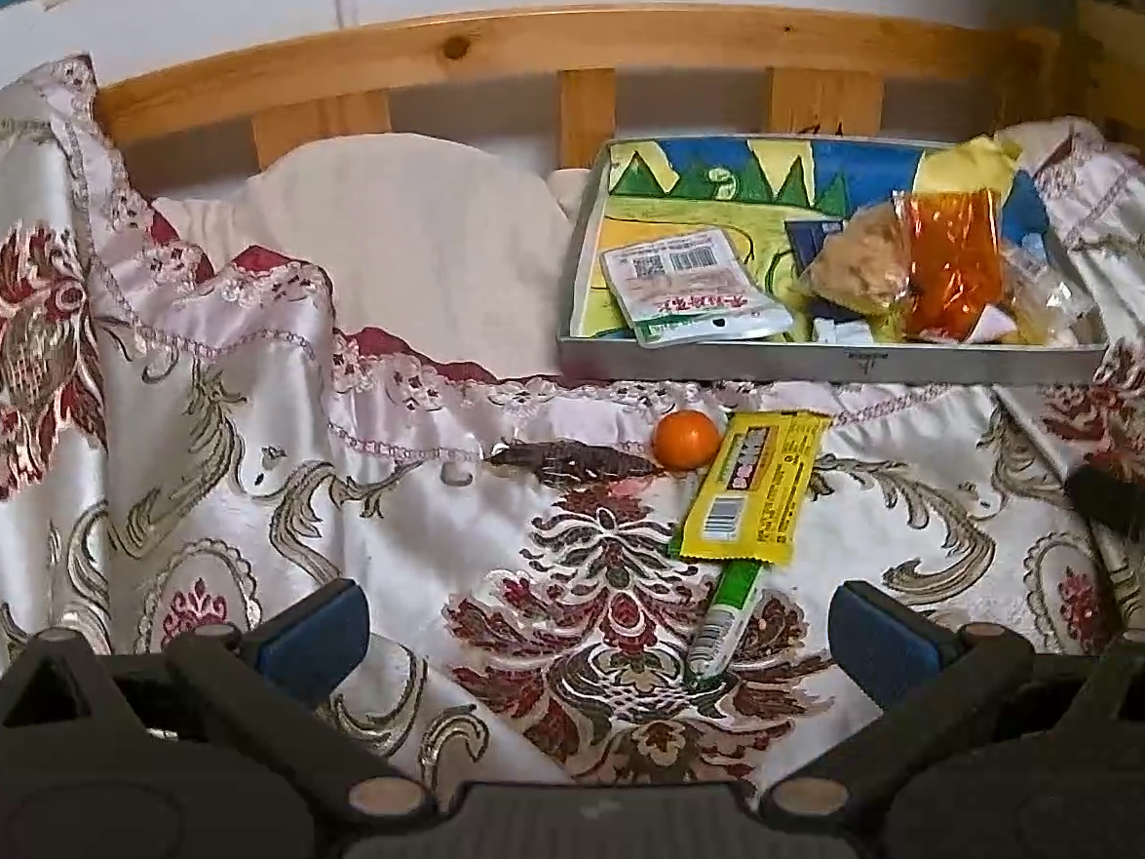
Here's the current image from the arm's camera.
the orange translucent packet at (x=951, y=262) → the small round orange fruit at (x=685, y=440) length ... 21 centimetres
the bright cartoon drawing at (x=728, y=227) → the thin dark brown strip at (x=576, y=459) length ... 26 centimetres
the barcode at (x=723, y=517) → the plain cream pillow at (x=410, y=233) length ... 31 centimetres
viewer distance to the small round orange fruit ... 37 centimetres
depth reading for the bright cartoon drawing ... 54 centimetres
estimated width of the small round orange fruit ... 4 centimetres
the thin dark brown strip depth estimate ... 37 centimetres
